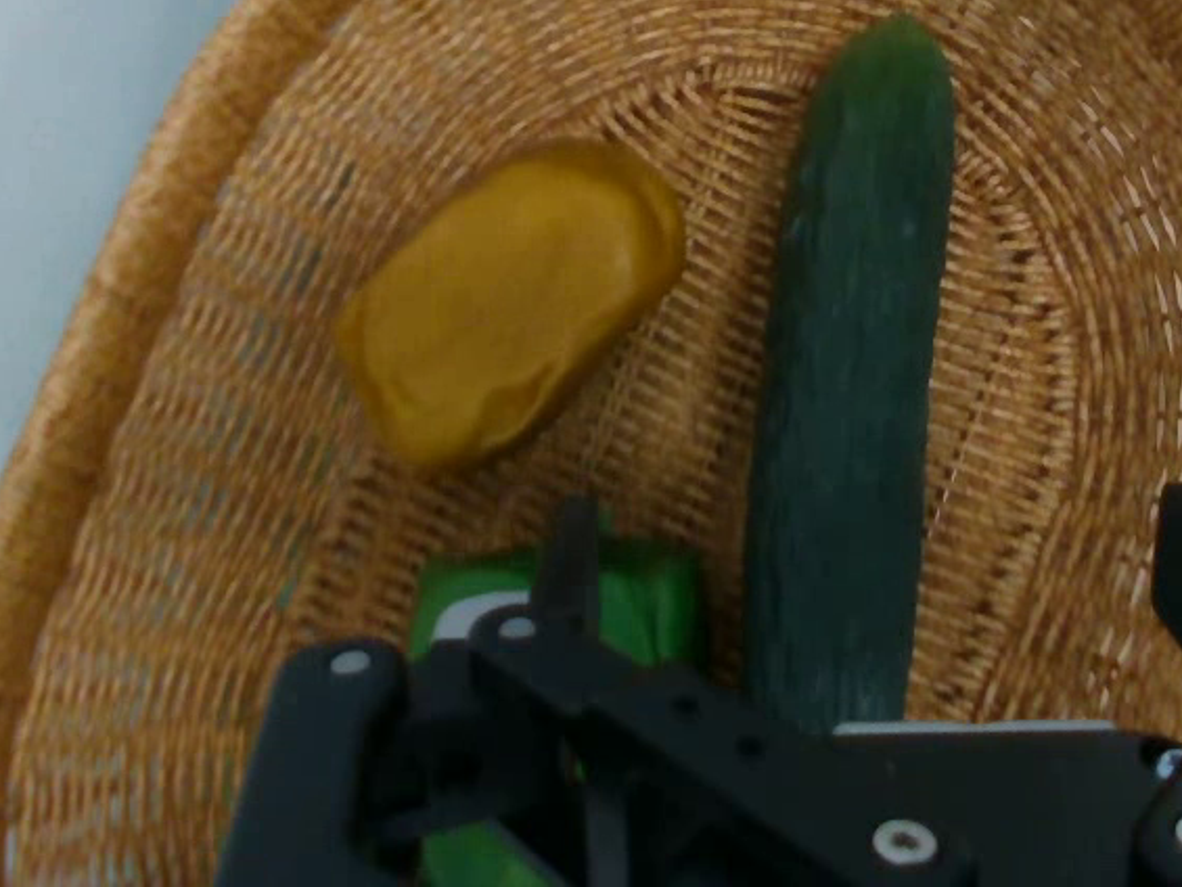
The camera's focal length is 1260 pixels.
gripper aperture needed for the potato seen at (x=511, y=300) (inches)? 2.0 inches
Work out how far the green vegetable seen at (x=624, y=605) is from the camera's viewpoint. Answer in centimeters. 26.7 centimeters
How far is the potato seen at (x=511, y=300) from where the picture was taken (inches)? 11.4 inches
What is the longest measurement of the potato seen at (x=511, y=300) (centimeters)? 9.1 centimeters
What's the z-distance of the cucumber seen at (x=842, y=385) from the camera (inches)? 11.0 inches
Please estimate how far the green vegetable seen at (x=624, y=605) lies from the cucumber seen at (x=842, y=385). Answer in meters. 0.068 meters
